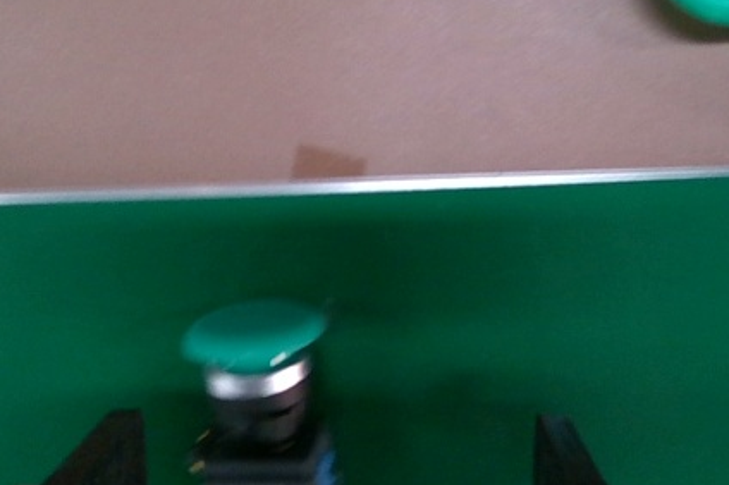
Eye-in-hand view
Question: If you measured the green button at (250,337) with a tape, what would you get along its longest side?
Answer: 40 mm

